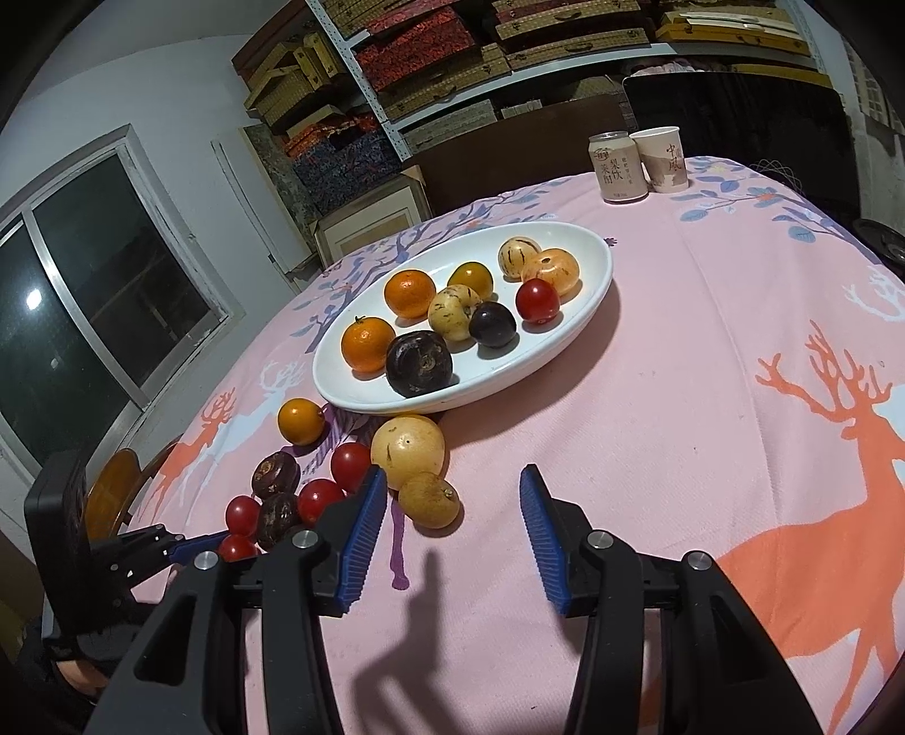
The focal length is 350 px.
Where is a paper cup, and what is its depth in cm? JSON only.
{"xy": [663, 159], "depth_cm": 30.9}
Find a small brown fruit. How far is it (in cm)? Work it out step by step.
Pixel: (429, 501)
Endpoints: (407, 479), (451, 523)
Apparent span = √((451 − 407)² + (523 − 479)²) = 62 px
Actual span ≈ 2.9 cm
Depth = focal length × actual span ÷ apparent span = 350 × 2.9 ÷ 62 = 16.4 cm
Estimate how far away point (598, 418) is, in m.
0.169
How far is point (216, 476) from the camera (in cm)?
27.8
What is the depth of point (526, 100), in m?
0.977
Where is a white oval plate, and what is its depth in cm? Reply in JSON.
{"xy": [509, 362], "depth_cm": 17.2}
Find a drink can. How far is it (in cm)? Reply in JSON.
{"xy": [618, 167], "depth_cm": 33.2}
